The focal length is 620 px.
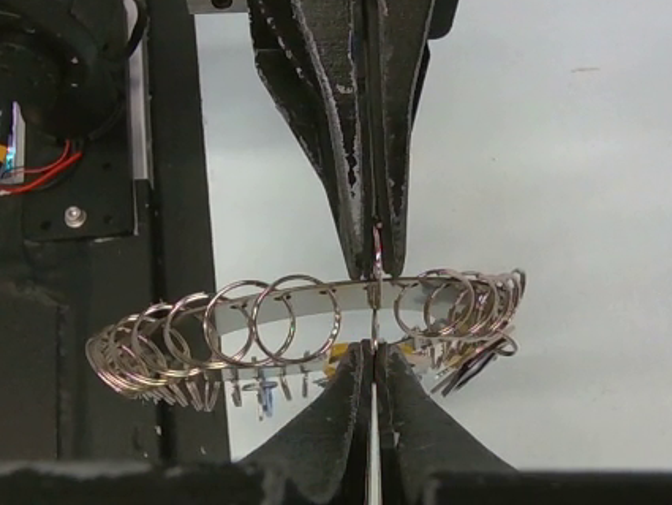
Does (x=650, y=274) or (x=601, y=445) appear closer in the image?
(x=601, y=445)

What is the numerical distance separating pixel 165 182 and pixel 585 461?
352mm

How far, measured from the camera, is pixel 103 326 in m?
0.41

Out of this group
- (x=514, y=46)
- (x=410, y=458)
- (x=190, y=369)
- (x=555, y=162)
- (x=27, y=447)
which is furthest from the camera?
(x=514, y=46)

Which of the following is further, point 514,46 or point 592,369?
point 514,46

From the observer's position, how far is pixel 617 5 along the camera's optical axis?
53.8 centimetres

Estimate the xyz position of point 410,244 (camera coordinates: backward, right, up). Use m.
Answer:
(-0.447, 0.054, 0.005)

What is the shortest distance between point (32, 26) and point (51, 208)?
0.13 metres

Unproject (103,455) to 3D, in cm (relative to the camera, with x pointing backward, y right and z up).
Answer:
(-38.1, -14.2, -12.4)

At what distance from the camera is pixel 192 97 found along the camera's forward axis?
19.03 inches

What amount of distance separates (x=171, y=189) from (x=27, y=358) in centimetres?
14.7

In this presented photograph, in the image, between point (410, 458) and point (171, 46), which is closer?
point (410, 458)

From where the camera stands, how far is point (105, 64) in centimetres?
41.1

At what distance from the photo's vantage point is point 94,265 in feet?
1.39

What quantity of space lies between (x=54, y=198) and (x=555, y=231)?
0.36 meters

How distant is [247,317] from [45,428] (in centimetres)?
28.3

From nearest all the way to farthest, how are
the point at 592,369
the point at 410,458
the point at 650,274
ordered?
1. the point at 410,458
2. the point at 592,369
3. the point at 650,274

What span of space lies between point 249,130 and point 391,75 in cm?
34.4

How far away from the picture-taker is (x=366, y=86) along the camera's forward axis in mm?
144

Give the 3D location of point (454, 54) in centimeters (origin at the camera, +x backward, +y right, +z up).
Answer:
(-50.9, 9.8, 16.1)

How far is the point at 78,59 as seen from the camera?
0.36m

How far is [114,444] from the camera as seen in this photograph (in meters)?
0.38

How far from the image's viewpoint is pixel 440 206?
0.46 m
